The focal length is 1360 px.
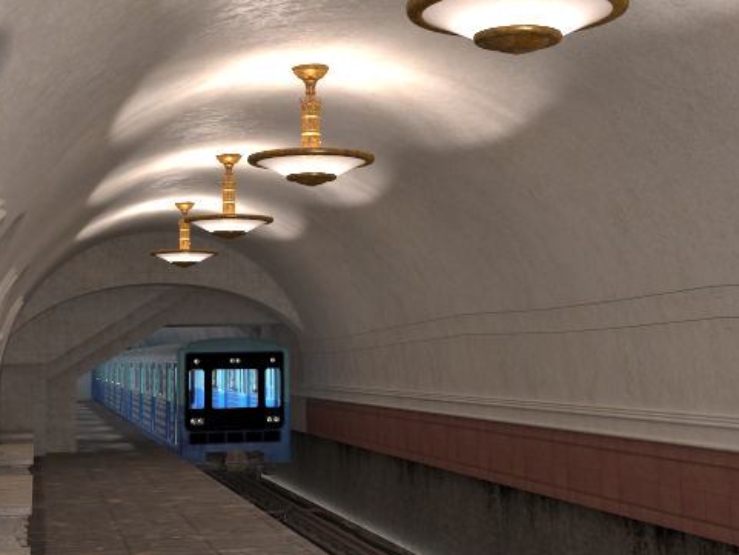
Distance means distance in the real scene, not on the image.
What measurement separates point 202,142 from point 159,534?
3.99 m

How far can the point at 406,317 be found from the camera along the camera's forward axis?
1824 cm

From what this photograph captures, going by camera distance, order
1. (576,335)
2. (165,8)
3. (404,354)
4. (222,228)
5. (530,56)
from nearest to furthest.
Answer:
1. (165,8)
2. (530,56)
3. (576,335)
4. (222,228)
5. (404,354)

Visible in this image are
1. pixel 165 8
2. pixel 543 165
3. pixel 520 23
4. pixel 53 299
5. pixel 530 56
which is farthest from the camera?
pixel 53 299

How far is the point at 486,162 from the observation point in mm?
12169

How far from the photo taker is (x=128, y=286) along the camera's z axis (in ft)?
82.9

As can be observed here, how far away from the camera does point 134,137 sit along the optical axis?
12.0 metres

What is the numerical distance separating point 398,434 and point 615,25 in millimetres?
11816

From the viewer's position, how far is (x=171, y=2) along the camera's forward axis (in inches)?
280

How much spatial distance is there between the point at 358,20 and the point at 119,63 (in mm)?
2071

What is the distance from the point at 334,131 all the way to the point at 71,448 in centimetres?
1494

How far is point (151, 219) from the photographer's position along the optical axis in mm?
22199

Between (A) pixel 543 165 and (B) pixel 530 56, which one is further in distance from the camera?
(A) pixel 543 165

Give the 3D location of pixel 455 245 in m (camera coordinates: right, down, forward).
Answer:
(0.94, -0.35, 14.81)

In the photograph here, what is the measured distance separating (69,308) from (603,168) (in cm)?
1654

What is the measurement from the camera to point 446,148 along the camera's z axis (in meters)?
12.5

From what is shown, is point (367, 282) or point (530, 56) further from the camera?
point (367, 282)

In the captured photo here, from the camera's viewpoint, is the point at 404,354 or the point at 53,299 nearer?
the point at 404,354

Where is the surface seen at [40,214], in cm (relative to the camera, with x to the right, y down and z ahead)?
(-291, -56, 1212)

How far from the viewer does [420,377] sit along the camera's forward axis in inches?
718

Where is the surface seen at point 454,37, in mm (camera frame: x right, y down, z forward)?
(597, -1694, 9527)

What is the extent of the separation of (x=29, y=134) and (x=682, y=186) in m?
4.64

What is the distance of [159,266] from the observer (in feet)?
81.2
